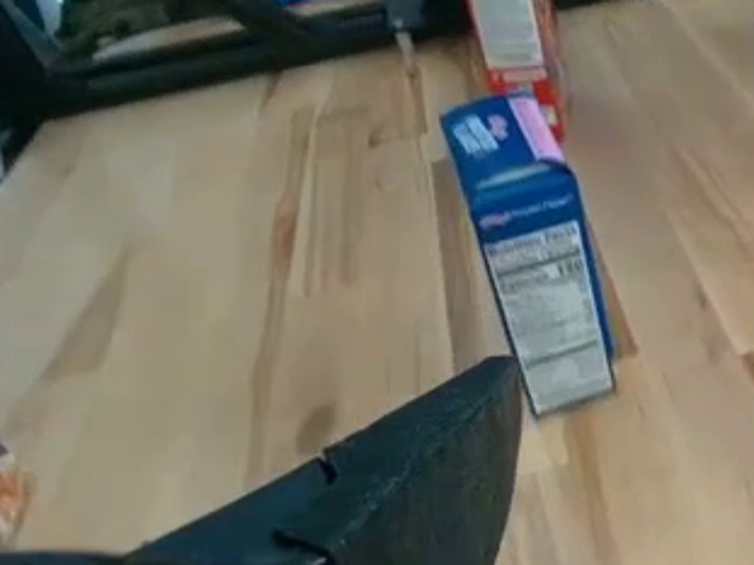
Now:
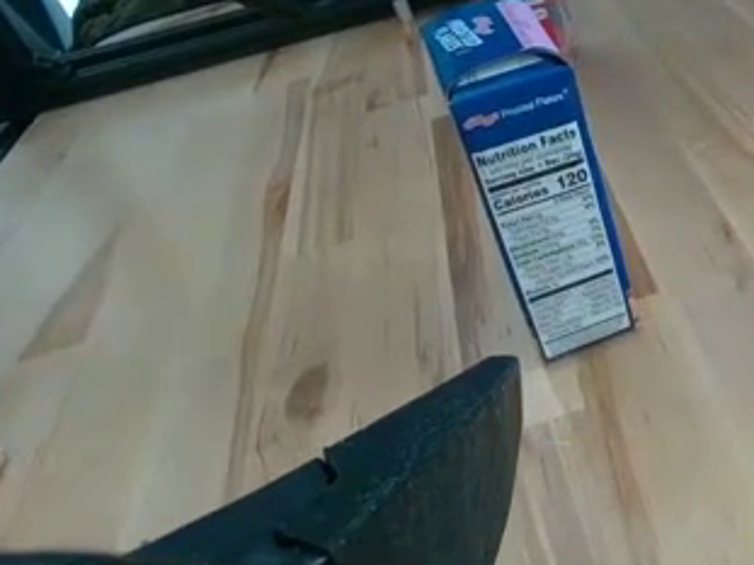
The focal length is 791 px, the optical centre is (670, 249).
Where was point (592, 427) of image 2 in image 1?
[575, 482]
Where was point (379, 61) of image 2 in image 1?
[381, 95]
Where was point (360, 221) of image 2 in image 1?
[363, 263]
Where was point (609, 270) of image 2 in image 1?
[596, 339]
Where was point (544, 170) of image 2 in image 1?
[545, 260]
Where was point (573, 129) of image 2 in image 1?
[573, 226]
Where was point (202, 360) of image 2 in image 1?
[215, 392]
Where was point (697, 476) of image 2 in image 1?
[665, 532]
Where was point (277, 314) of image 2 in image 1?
[286, 351]
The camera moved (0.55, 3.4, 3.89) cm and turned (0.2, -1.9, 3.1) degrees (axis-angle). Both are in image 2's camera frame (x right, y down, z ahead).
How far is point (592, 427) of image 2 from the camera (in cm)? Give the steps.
Same point in image 1: (575, 482)
Lens distortion: small
With the camera's turn undone = (575, 482) rotated by (-0.2, 1.9, -3.1) degrees = (614, 488)
Shift in y = 488 - 427 = 61 px
Pixels from centre = 488 - 249 = 239 px
Depth = (focal length × move down - pixels from centre × move ahead) / shift = (791 × 3.4 - 239 × 3.89) / 61 = (2689.4 - 929.71) / 61 = 1759.69 / 61 = 28.8 cm
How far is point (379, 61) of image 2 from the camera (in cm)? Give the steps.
Same point in image 1: (381, 95)
Lens distortion: small
With the camera's turn undone = (381, 95) rotated by (-0.2, 1.9, -3.1) degrees = (403, 115)
Shift in y = 115 - 61 = 54 px
Pixels from centre = 115 - 249 = -134 px
Depth = (focal length × move down - pixels from centre × move ahead) / shift = (791 × 3.4 - (-134) × 3.89) / 54 = (2689.4 - (-521.26)) / 54 = 3210.66 / 54 = 59.5 cm
